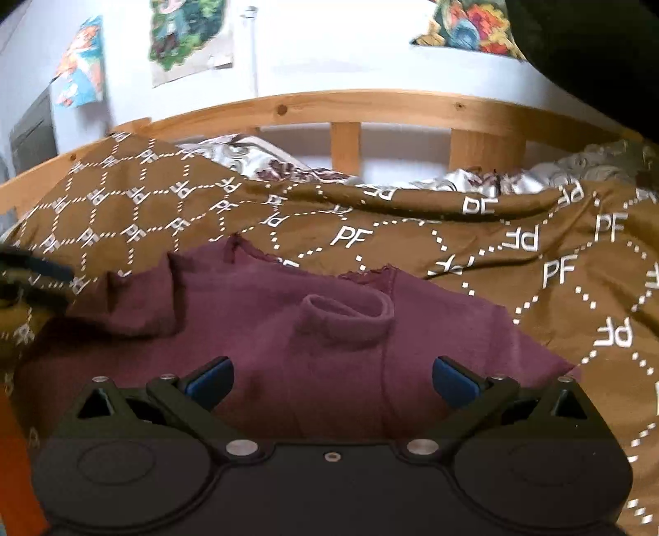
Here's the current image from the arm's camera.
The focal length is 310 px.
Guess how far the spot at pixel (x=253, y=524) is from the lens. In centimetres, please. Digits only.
3.5

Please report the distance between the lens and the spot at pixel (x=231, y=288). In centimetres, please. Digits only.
26.1

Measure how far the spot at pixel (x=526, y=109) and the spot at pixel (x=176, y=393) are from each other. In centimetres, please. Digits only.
50.1

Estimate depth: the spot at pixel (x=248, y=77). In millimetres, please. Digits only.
489

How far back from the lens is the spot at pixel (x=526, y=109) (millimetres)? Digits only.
328

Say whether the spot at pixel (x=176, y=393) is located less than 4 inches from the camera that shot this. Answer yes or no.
Yes.

